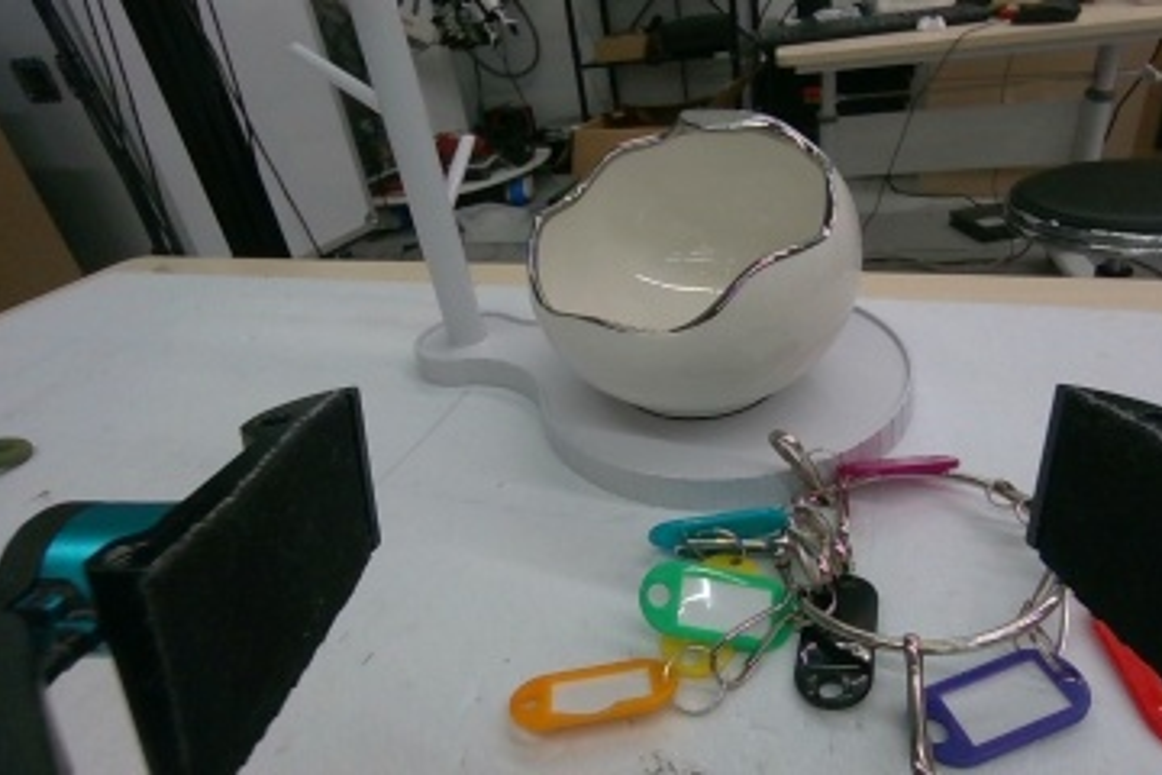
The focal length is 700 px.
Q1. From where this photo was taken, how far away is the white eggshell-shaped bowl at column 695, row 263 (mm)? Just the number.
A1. 332

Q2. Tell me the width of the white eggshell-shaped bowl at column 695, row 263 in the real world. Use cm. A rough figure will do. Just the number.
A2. 13

